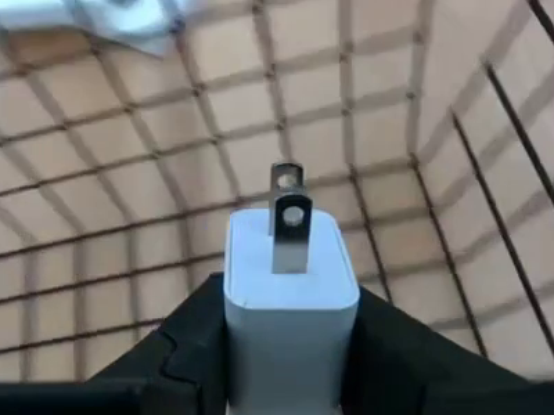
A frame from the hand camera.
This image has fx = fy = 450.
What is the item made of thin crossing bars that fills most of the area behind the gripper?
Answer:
It is a dark wire basket or rack.
Calculate the distance from point (227, 386) to the small white block at (290, 298). Report lengths in centimetres. Roughly is fine. Digits only.
Answer:
2
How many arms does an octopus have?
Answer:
An octopus has eight arms.
At what distance from the camera does point (35, 184) appear, in centimetres? Roughly is fine. Digits only.
Answer:
24
How far does the camera sit from point (107, 38), in centimetres? Roughly is fine. Digits only.
Answer:
27
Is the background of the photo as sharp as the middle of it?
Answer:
No, much of the background is blurrier than the middle of the photo.
How far away from the viewer does the small white block at (290, 298) sit, in centimetres? Roughly is fine. Digits only.
Answer:
8
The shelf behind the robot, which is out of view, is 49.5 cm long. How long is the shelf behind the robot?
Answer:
The shelf behind the robot is 49.5 cm long.
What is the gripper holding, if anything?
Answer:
It is holding a white plug or adapter with two flat metal prongs.
